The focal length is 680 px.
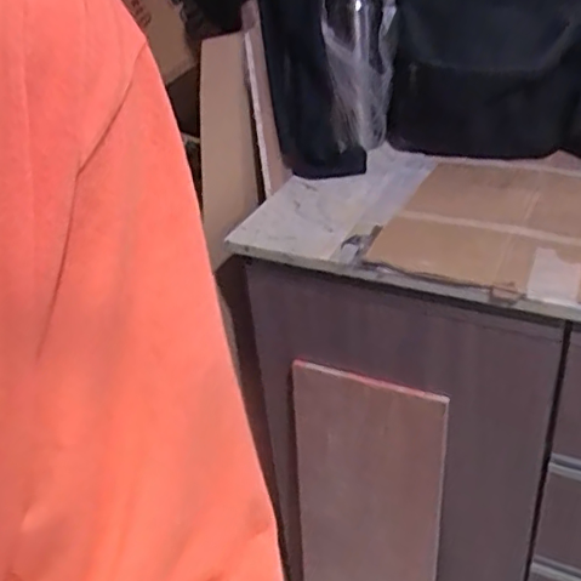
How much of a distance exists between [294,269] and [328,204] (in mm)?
106

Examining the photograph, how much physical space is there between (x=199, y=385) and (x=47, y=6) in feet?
0.400

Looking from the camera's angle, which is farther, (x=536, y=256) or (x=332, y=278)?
(x=332, y=278)

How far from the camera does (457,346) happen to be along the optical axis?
77.6 centimetres

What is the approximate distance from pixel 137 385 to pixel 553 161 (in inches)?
30.83

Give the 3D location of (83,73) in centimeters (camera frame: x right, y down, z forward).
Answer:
(-5.5, -5.8, 18.2)

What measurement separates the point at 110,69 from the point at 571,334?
61.4 cm

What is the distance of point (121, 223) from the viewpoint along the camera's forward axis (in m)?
0.210

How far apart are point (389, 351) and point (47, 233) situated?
67.2cm

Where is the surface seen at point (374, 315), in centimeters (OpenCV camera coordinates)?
(9.8, 3.0, 80.1)

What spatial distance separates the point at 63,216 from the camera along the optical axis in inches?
7.38

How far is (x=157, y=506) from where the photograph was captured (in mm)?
235

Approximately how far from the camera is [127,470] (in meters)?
0.234

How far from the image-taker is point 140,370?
0.227 m

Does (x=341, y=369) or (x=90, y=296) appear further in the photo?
(x=341, y=369)

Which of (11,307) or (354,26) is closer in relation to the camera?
(11,307)

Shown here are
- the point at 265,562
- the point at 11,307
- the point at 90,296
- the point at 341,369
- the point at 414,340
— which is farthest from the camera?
the point at 341,369

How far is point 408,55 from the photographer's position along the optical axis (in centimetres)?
93.2

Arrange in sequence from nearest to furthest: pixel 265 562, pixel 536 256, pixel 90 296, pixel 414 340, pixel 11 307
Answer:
pixel 11 307 → pixel 90 296 → pixel 265 562 → pixel 536 256 → pixel 414 340

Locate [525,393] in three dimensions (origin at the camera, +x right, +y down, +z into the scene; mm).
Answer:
(268, 117, 780)

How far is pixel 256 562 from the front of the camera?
0.964ft

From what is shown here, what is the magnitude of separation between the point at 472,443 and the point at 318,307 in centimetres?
25.6

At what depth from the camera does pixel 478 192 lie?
2.846 feet
